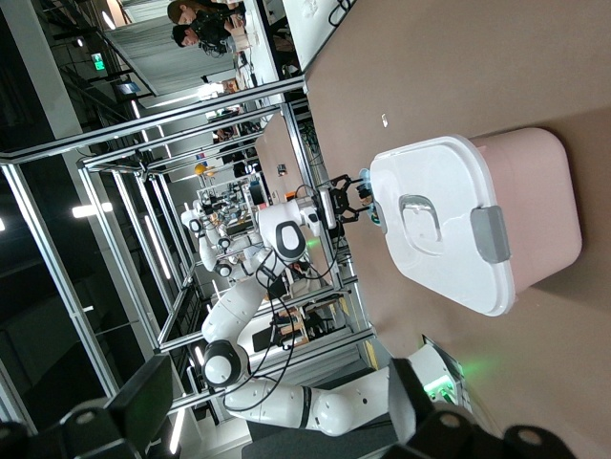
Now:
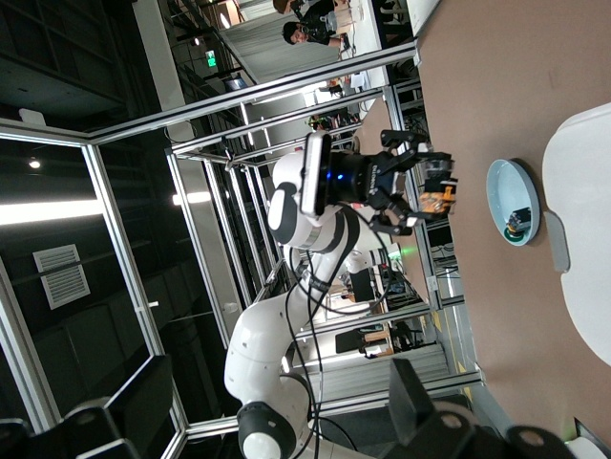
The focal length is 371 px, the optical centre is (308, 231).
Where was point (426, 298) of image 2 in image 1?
[330, 281]
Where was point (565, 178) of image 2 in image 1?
[379, 185]
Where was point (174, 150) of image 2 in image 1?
[86, 164]
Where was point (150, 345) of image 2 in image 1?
[89, 350]
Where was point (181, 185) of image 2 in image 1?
[96, 196]
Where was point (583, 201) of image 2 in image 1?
[387, 197]
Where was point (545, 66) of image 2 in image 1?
[381, 113]
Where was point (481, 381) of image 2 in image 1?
[373, 334]
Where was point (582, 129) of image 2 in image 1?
[381, 162]
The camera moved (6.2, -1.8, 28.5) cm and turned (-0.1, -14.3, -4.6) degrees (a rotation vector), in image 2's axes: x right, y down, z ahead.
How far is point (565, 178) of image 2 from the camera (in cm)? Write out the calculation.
Same point in image 1: (379, 185)
Lens distortion: small
With the camera's turn undone = (379, 185) rotated by (0.1, 14.3, 4.6) degrees = (486, 191)
Disparity in x = 486 − 565 = -79 px
Pixels from centre = 486 − 308 = 178 px
Depth = (focal length × move right − pixels from centre × move ahead) ÷ disparity = (371 × 6.2 − 178 × 28.5) ÷ (-79) = (2300.2 − 5073) ÷ (-79) = -2772.8 ÷ (-79) = 35.1 cm
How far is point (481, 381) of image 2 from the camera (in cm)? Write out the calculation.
Same point in image 1: (373, 334)
Lens distortion: small
With the camera's turn undone = (373, 334) rotated by (0.1, 14.3, 4.6) degrees = (465, 350)
Disparity in y = 350 − 381 = -31 px
Pixels from centre = 350 − 231 = 119 px
Depth = (focal length × move down − pixels from centre × move ahead) ÷ disparity = (371 × (-1.8) − 119 × 28.5) ÷ (-31) = (-667.8 − 3391.5) ÷ (-31) = -4059.3 ÷ (-31) = 130.9 cm
